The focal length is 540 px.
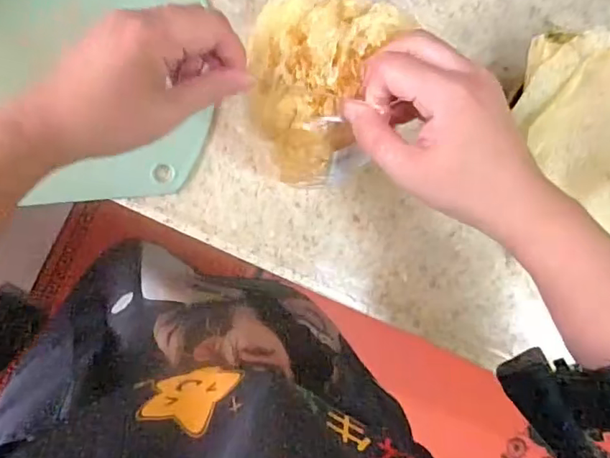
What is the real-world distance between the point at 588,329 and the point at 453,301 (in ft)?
0.648

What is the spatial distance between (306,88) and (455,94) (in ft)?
0.322

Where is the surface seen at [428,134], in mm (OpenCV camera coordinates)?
(67, -53, 298)

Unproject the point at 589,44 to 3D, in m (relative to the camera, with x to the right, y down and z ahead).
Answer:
(0.231, -0.152, 0.450)

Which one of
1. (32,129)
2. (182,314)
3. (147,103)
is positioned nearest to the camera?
(32,129)

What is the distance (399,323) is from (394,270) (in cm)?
4.6

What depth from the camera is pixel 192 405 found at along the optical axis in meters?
0.235

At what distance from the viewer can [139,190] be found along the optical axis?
44.8 cm

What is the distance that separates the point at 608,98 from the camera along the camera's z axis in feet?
1.437

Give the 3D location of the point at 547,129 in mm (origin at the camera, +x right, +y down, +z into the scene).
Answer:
(194, -81, 446)

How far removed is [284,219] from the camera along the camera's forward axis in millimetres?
470

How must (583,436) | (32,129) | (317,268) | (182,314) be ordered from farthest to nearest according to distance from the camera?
(317,268) → (182,314) → (583,436) → (32,129)

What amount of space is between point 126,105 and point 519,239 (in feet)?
0.742

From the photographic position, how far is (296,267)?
1.541 feet

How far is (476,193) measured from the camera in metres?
0.307

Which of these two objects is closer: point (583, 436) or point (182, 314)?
point (583, 436)

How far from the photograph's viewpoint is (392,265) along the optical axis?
0.487m

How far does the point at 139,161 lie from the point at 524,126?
1.040ft

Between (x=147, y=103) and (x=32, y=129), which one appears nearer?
(x=32, y=129)

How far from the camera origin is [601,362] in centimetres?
29.8

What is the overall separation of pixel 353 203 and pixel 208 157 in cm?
13.3

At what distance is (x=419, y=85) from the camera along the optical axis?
0.292 m

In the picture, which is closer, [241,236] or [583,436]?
[583,436]
